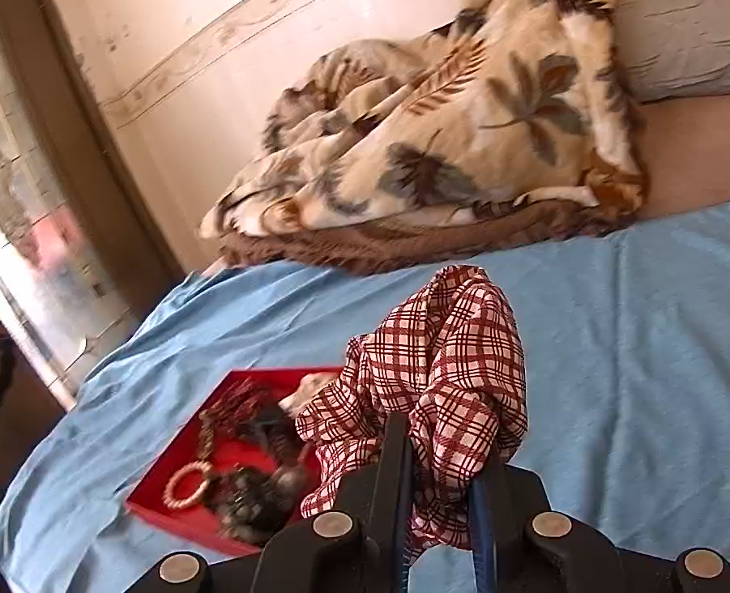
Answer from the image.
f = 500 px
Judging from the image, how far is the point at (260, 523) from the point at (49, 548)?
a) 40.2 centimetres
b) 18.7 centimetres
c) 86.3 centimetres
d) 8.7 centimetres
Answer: a) 40.2 centimetres
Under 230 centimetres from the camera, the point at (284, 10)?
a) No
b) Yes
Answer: b) Yes
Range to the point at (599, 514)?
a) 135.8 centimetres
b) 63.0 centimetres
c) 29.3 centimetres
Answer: c) 29.3 centimetres
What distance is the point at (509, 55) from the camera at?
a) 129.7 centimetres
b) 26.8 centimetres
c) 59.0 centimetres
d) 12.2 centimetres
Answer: c) 59.0 centimetres
